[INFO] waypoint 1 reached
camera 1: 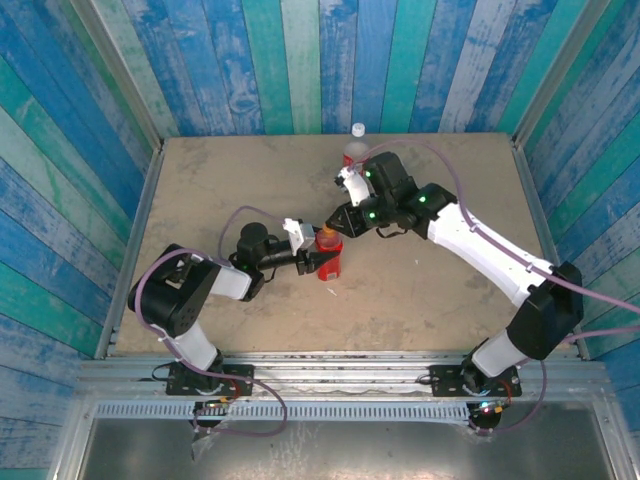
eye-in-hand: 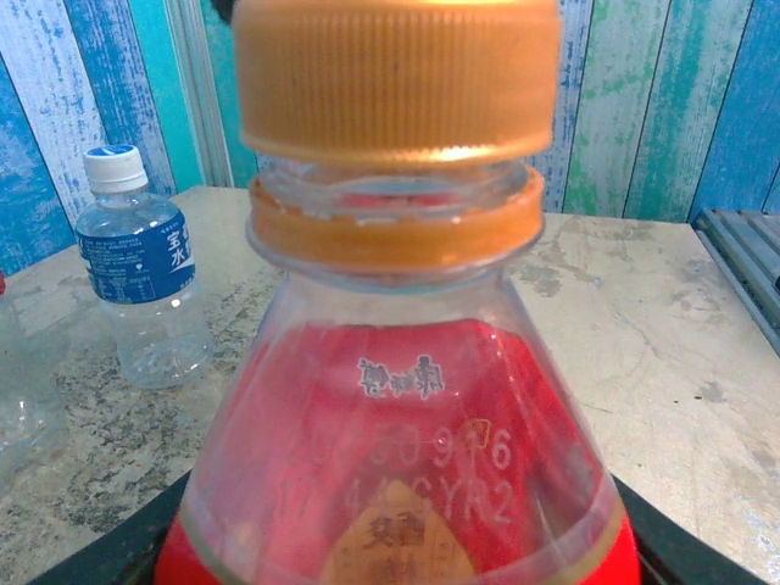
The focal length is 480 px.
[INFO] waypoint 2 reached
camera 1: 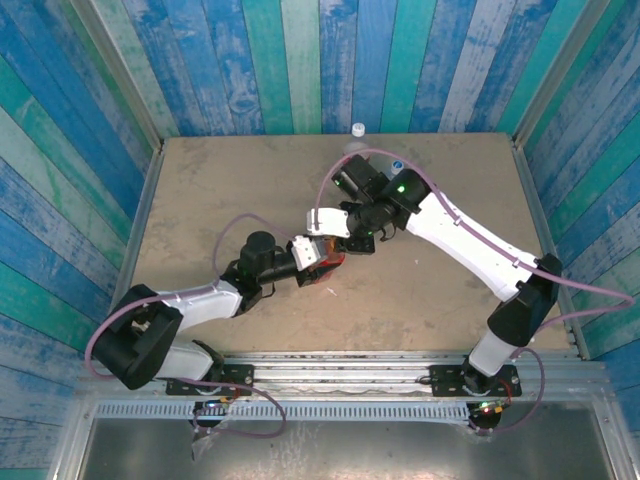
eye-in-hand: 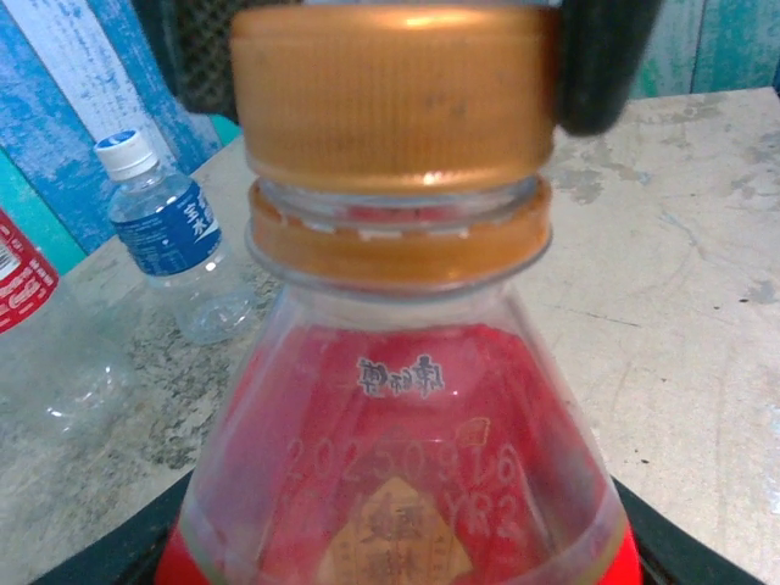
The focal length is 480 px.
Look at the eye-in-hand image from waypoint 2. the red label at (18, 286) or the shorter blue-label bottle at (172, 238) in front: red label
